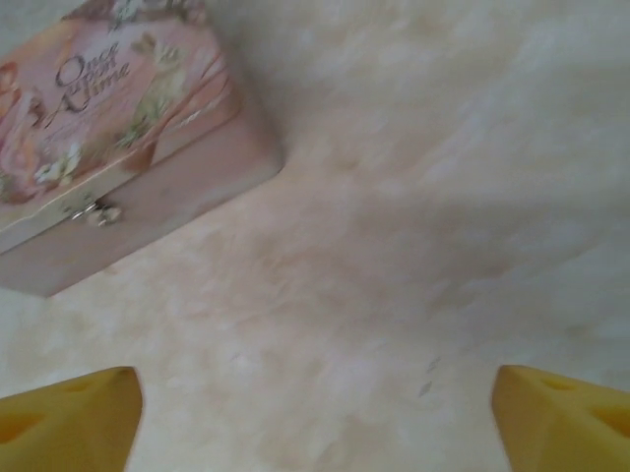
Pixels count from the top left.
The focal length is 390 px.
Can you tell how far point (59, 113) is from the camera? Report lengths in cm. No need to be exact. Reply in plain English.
Point (59, 113) is at a depth of 26 centimetres.
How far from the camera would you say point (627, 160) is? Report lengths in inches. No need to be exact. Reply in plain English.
The distance between the lens and point (627, 160) is 9 inches.
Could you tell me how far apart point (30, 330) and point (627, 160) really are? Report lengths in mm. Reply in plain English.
From point (30, 330) to point (627, 160) it is 441 millimetres.
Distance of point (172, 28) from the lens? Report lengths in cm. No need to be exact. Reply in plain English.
Point (172, 28) appears at a camera distance of 25 centimetres.
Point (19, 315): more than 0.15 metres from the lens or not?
yes
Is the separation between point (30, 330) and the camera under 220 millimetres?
no
